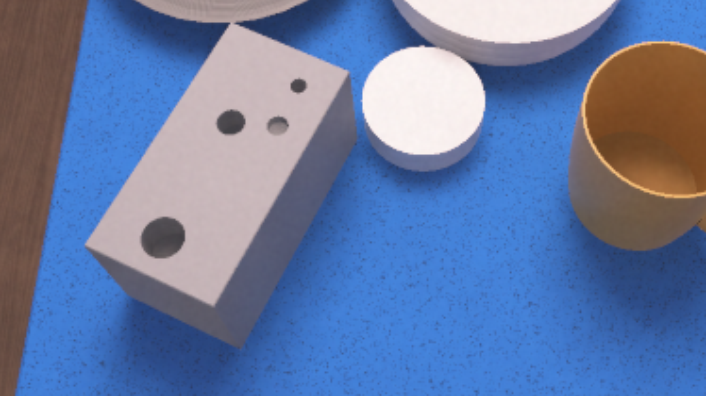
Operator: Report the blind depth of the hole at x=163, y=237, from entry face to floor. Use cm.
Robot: 1.9 centimeters
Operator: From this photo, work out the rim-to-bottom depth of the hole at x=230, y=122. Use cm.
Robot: 1.4 centimeters
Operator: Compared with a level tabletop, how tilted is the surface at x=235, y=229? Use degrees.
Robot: 0 deg
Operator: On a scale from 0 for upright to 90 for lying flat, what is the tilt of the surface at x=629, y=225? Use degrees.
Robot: 4 deg
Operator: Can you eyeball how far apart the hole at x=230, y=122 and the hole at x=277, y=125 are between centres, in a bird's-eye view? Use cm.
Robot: 2.0 centimeters
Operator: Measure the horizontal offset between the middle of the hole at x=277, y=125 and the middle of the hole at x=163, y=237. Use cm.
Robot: 6.5 centimeters
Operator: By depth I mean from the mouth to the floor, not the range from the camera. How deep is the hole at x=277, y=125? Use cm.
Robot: 0.5 centimeters
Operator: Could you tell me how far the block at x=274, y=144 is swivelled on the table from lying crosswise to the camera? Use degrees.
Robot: 63 deg
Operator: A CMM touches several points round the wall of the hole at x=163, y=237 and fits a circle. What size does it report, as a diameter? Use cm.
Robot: 1.8 centimeters
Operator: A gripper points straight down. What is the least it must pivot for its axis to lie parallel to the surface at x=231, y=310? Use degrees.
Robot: 0 deg
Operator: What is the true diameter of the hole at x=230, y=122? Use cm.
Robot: 1.2 centimeters
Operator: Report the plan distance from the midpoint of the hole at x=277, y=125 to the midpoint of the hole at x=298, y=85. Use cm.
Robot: 2.1 centimeters
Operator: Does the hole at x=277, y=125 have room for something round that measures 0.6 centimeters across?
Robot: Yes
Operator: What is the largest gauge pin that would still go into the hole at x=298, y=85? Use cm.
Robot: 0.7 centimeters
